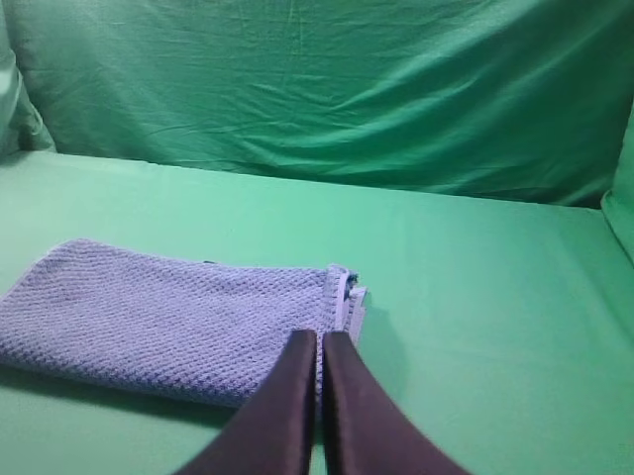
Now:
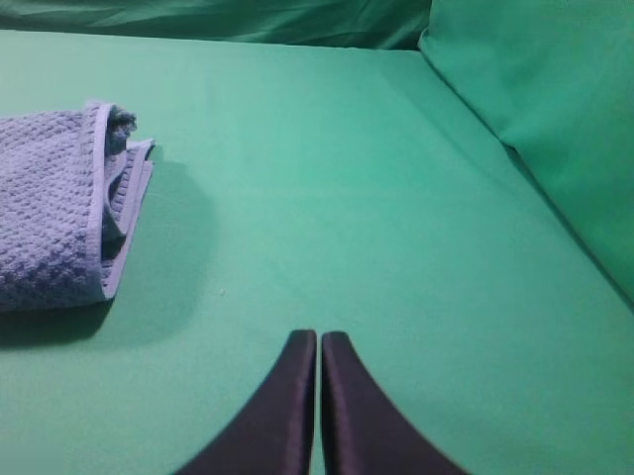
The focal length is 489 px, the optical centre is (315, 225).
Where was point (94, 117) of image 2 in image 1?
[337, 282]
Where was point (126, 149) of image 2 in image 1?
[348, 297]
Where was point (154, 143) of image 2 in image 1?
[366, 291]
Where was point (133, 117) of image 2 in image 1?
[356, 276]
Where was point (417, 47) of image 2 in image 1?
[599, 206]
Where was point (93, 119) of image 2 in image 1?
[336, 287]
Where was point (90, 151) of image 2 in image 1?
[333, 312]
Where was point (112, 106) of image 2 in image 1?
[348, 274]
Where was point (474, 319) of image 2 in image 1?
out of view
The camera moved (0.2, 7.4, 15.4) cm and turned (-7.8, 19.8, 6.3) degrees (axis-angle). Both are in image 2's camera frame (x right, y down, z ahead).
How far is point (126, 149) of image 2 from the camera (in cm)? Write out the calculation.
In image 1: (348, 297)
Lens distortion: small
Without the rotation = (348, 297) rotated by (7.8, -19.8, -6.3) degrees = (180, 236)
Shift in y = 236 - 149 = 87 px
Pixels from centre = 236 - 225 = 11 px
Depth = (focal length * move down - pixels from centre * move ahead) / shift = (489 * 7.4 - 11 * 15.4) / 87 = (3618.6 - 169.4) / 87 = 3449.2 / 87 = 39.6 cm
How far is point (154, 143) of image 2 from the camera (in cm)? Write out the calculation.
In image 1: (366, 291)
Lens distortion: small
Without the rotation = (366, 291) rotated by (7.8, -19.8, -6.3) degrees = (198, 228)
Shift in y = 228 - 143 = 85 px
Pixels from centre = 228 - 225 = 3 px
Depth = (focal length * move down - pixels from centre * move ahead) / shift = (489 * 7.4 - 3 * 15.4) / 85 = (3618.6 - 46.2) / 85 = 3572.4 / 85 = 42.0 cm
